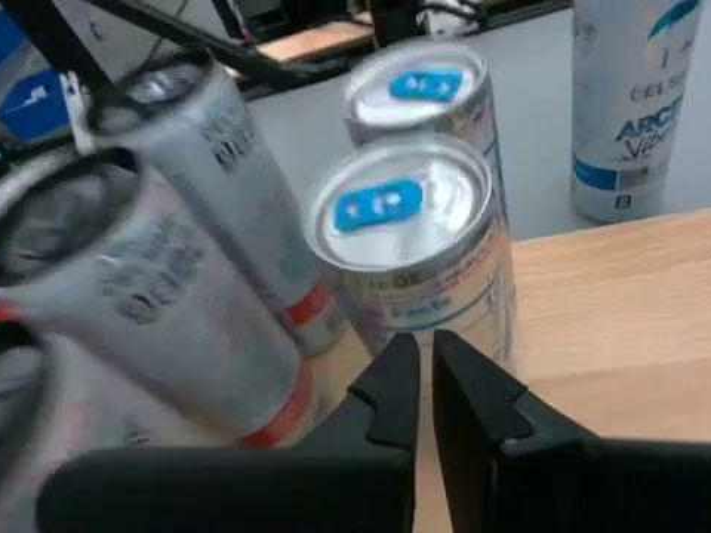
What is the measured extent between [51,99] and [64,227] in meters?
3.592

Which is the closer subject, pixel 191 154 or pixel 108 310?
pixel 108 310

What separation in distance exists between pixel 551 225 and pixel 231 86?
23.3 cm

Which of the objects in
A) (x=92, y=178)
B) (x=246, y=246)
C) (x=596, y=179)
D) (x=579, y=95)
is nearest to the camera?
(x=92, y=178)

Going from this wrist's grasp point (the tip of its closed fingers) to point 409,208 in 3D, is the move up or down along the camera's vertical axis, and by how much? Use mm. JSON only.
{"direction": "up", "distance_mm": 35}

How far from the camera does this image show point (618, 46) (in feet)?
0.745

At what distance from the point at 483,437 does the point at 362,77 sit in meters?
0.147

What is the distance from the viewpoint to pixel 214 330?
0.519 feet

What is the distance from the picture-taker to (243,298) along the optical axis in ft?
0.575

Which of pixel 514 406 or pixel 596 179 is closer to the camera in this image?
pixel 514 406

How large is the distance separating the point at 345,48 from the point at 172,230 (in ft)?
1.650

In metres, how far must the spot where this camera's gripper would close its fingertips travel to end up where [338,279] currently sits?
0.028

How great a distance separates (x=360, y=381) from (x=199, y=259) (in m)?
0.091

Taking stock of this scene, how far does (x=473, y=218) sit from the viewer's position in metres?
0.118

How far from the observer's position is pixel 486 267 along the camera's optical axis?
124mm

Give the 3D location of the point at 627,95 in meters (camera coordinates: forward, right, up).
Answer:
(0.243, 0.140, 0.088)

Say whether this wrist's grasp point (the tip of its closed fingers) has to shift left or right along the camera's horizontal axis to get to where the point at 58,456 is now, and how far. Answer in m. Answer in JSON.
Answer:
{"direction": "left", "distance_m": 0.068}

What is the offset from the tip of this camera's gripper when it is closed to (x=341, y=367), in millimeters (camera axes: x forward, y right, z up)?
(150, -20, -36)

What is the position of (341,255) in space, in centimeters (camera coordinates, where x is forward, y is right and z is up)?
(12.4, -0.4, 0.3)

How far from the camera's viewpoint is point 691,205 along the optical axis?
0.300 m

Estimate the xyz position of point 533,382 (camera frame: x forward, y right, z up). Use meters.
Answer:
(0.220, 0.083, -0.054)

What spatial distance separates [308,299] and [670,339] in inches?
6.65

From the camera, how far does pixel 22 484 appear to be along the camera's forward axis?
0.084 m

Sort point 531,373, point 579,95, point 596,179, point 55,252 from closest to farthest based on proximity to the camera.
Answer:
point 55,252, point 531,373, point 579,95, point 596,179

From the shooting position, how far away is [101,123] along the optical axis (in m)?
0.171

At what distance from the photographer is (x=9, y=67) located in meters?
3.477

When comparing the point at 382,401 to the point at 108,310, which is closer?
the point at 382,401
